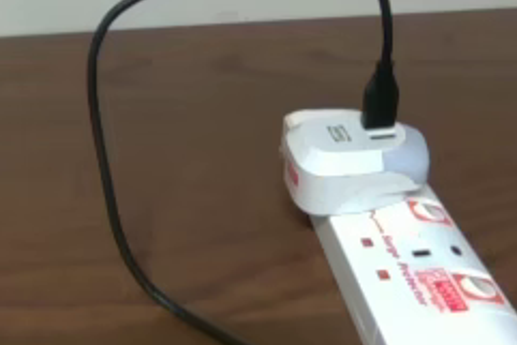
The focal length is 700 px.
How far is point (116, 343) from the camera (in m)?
0.31
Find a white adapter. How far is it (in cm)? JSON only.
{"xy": [355, 168], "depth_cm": 33.6}
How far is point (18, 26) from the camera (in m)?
0.61
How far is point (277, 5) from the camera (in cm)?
62.2
